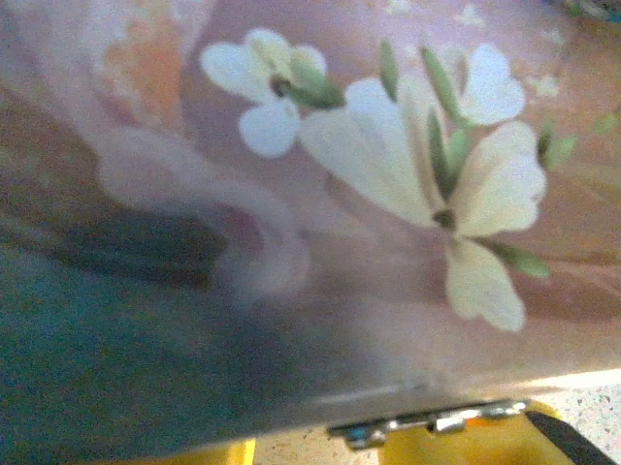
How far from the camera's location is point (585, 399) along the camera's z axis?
13.6 centimetres

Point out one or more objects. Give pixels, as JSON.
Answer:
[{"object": "silvery metal strip", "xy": [432, 421]}]

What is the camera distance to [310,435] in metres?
0.107
